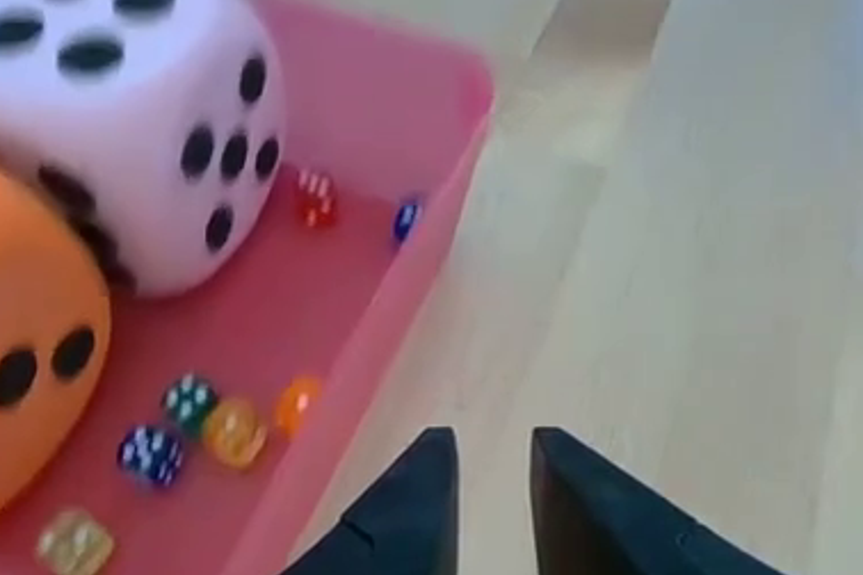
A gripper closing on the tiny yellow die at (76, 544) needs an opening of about 1.9 centimeters.
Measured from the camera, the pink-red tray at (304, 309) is 25.5 centimeters away.
